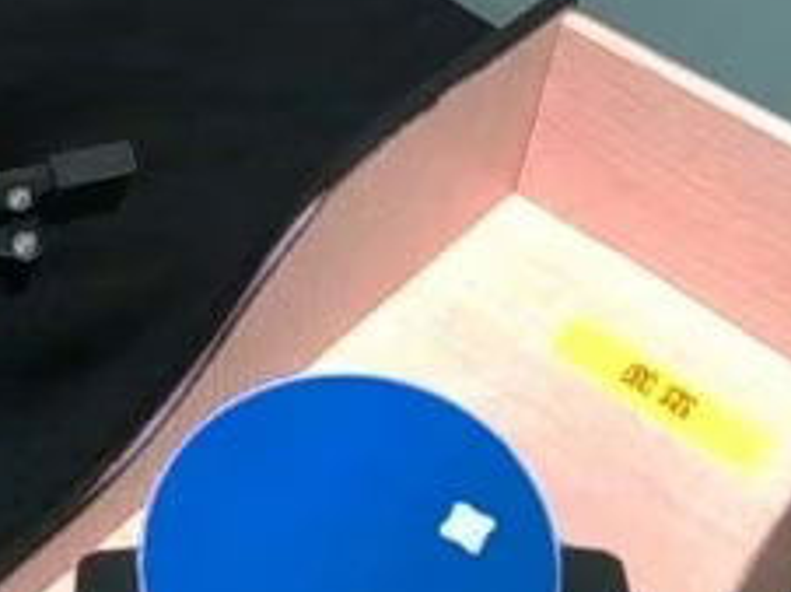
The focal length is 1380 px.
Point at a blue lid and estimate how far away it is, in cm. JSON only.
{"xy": [344, 551], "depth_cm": 15.0}
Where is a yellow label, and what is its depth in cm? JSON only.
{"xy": [670, 397], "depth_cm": 29.5}
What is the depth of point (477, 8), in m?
0.547
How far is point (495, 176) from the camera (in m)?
0.323
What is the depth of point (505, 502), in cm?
15.4
